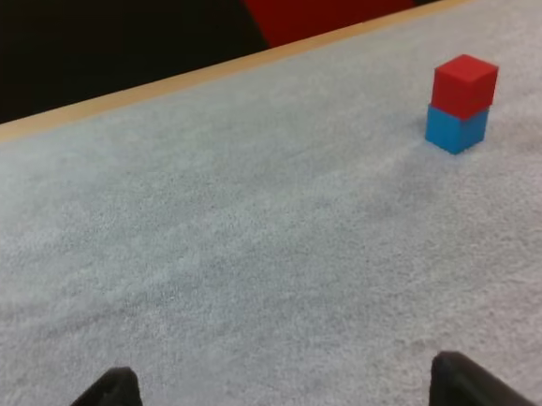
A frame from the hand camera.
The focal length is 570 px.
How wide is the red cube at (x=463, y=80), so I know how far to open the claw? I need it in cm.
About 5.3 cm
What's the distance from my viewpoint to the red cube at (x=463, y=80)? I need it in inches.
About 19.7 in
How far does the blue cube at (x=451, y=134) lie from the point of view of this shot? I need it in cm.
About 53.9 cm
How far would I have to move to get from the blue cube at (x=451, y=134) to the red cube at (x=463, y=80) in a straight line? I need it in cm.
About 5.5 cm
